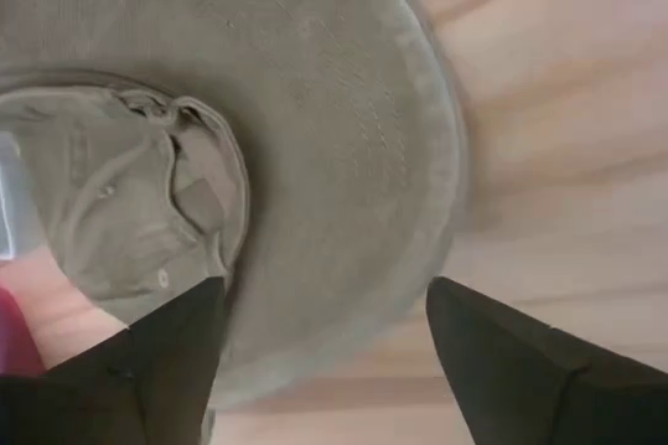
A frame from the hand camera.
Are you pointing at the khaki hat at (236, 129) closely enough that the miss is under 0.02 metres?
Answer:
No
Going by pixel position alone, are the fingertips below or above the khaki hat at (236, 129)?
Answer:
In the photo, the fingertips are below the khaki hat at (236, 129).
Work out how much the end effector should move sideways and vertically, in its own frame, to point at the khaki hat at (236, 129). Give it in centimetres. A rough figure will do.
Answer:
The gripper should go 3 centimetres left and 4 centimetres up.
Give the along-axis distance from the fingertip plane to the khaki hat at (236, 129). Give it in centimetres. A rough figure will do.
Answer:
Still 4 centimetres.
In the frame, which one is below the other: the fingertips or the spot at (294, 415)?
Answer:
The spot at (294, 415) appears below the fingertips in the frame.
